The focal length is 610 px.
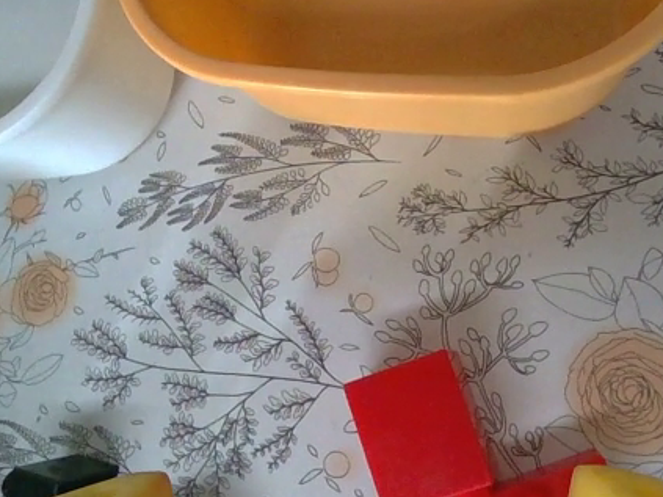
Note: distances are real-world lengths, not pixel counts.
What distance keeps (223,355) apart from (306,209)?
0.198 feet

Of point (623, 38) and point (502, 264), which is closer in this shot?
point (623, 38)

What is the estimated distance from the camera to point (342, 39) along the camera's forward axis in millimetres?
225

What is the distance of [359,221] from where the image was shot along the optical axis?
21.5 cm

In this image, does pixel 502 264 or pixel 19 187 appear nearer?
pixel 502 264

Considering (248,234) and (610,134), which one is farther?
(248,234)

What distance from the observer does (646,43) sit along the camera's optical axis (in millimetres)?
133

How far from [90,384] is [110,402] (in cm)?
1.1

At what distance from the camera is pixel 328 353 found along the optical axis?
211 mm

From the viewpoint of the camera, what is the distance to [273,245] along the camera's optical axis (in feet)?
0.733

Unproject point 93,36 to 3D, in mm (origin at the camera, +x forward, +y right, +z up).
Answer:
(184, -69, 62)

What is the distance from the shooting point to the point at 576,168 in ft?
0.643

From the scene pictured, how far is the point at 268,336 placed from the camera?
0.716ft

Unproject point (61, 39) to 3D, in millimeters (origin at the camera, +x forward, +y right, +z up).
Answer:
(266, -113, 88)

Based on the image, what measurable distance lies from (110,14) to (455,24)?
11.2 centimetres

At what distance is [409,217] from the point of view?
21.0cm

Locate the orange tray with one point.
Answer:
[423, 33]

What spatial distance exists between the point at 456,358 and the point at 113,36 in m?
0.147
